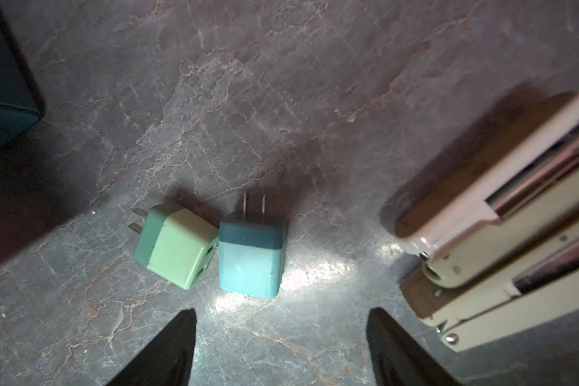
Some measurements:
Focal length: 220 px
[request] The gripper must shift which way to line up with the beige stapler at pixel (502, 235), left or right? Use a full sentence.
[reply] Aligning the TCP with the beige stapler at pixel (502, 235) requires a shift to the right.
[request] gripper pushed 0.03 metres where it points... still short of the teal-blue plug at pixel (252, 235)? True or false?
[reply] True.
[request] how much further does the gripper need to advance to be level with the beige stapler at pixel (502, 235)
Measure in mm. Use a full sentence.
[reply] Looking down the gripper's axis, the fingertips are behind the beige stapler at pixel (502, 235) by 30 millimetres.
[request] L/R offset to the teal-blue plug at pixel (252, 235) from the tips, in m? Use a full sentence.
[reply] In the left-right direction, the teal-blue plug at pixel (252, 235) is displaced from the claw by 0.017 metres left.
